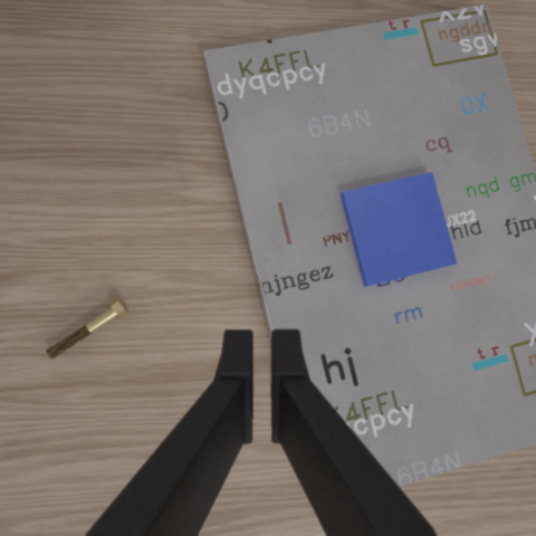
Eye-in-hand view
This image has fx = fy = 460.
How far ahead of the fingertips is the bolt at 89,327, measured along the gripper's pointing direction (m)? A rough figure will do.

0.08 metres.

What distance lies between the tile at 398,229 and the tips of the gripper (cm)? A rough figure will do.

14 centimetres.

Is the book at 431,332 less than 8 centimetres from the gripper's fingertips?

No.

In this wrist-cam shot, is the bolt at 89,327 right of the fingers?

No.

